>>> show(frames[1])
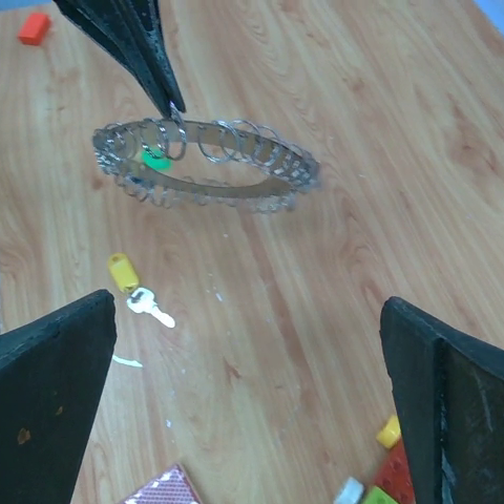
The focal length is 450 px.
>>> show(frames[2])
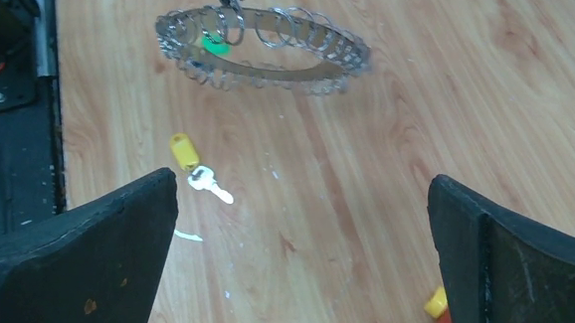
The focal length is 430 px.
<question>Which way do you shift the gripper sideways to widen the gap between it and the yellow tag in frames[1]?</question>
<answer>right</answer>
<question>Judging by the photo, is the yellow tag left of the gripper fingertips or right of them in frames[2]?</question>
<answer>left</answer>
